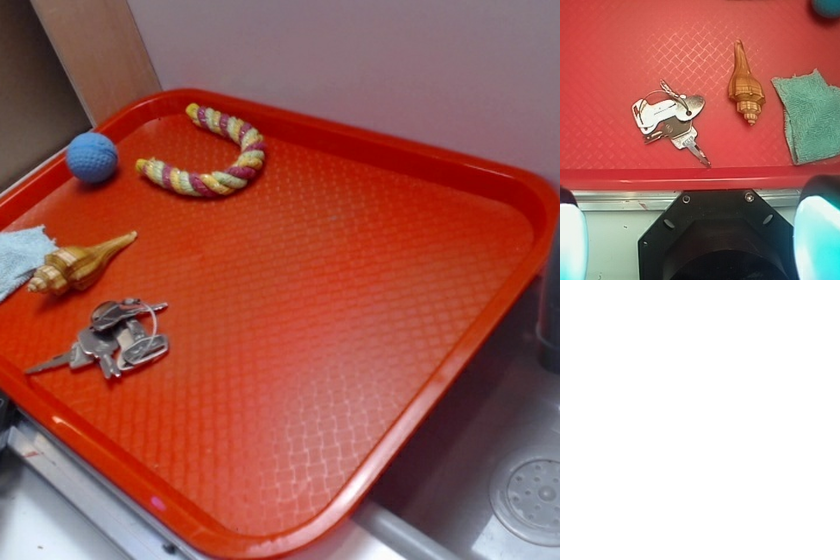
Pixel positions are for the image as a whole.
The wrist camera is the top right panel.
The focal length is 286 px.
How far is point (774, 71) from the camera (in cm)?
29.5
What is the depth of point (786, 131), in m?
0.287
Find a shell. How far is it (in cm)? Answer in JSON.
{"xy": [744, 85], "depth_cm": 26.7}
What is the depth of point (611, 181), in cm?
28.4
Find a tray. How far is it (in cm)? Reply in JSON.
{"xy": [589, 18], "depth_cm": 31.0}
